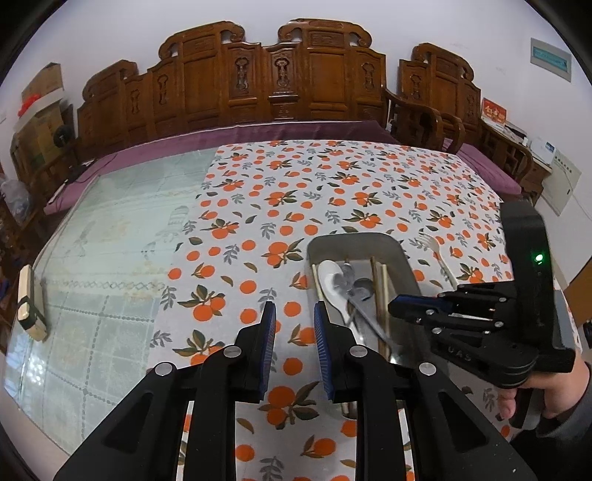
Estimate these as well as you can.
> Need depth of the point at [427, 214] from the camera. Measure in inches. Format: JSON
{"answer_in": 15.7}
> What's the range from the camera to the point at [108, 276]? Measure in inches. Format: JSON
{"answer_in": 11.9}
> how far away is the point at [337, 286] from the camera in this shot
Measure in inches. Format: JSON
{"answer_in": 11.0}
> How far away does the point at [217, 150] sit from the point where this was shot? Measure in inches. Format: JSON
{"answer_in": 23.1}
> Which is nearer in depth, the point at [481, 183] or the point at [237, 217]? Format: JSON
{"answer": "point at [237, 217]"}
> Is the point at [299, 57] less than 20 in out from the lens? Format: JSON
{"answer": false}
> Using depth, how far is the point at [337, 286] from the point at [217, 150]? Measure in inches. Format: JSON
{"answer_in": 21.1}
